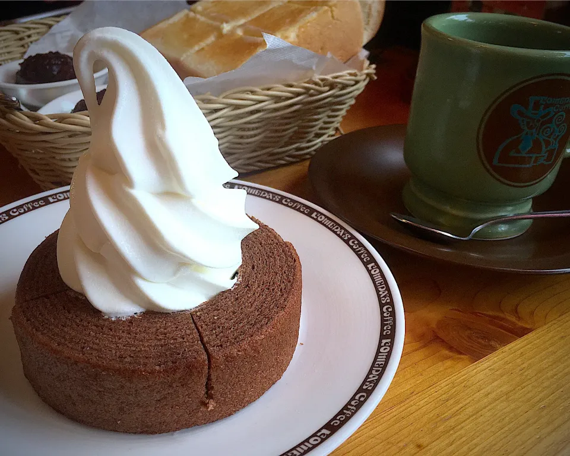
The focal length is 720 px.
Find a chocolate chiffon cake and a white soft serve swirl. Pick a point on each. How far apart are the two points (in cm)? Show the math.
Chocolate chiffon cake: pixel (161, 344), depth ≈ 28.0 cm
White soft serve swirl: pixel (148, 189), depth ≈ 28.8 cm
Offset in the image plane ≈ 6.1 cm
Depth offset = 28.8 − 28.0 = 0.8 cm
Straight-line distance = √(offset in the image plane² + depth offset²) = √(6.1² + 0.8²) = 6.2 cm
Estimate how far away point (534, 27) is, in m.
0.372
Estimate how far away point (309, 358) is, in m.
0.312
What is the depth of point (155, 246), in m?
0.287
